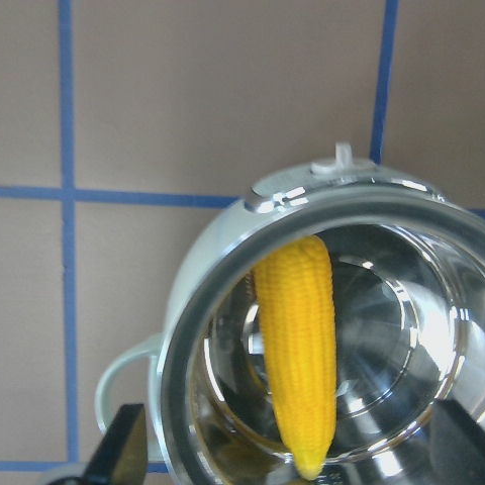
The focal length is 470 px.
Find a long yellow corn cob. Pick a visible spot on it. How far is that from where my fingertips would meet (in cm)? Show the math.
Where the fingertips would meet: pixel (284, 411), depth ≈ 16.0 cm
Long yellow corn cob: pixel (293, 280), depth ≈ 29.2 cm
Forward = object depth − fingertip depth = 29.2 − 16.0 = 13.2 cm
Right of the fingertips ≈ 1.5 cm
Down from the fingertips ≈ -3.4 cm
Distance = √(forward² + right² + down²) = √(13.2² + 1.5² + (-3.4)²) = 13.7 cm
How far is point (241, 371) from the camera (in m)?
0.352
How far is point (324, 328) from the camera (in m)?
0.298
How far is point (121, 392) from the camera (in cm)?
39.5
